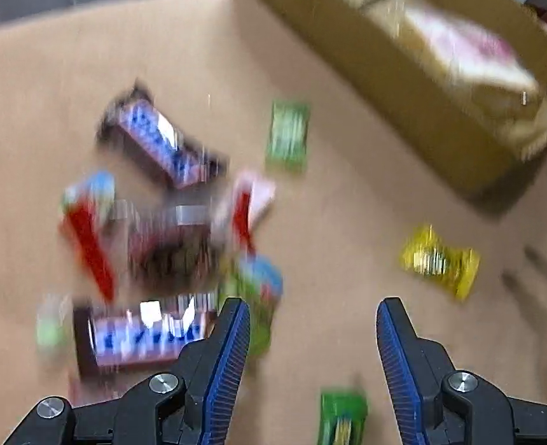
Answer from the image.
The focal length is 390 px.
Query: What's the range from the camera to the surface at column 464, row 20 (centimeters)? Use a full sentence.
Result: The camera sees the surface at column 464, row 20 at a depth of 29.7 cm.
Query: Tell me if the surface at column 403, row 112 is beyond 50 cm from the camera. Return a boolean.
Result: False
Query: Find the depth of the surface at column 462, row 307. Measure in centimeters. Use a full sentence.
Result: The camera is separated from the surface at column 462, row 307 by 21.3 cm.
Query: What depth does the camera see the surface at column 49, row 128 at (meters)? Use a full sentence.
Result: From the viewpoint of this photo, the surface at column 49, row 128 is 0.206 m away.
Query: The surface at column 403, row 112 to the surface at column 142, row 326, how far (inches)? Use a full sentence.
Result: Taking depth into account, the surface at column 403, row 112 and the surface at column 142, row 326 are 7.7 in apart.
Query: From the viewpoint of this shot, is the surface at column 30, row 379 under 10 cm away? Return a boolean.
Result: False
